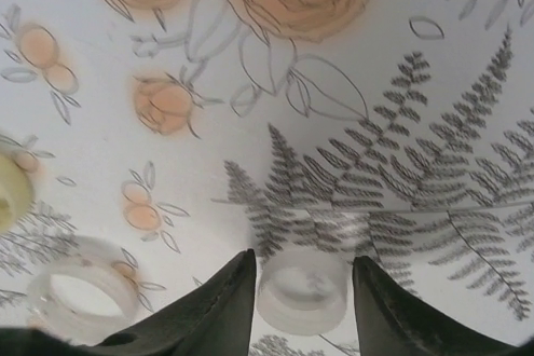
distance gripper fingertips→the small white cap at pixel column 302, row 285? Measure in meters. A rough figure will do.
0.01 m

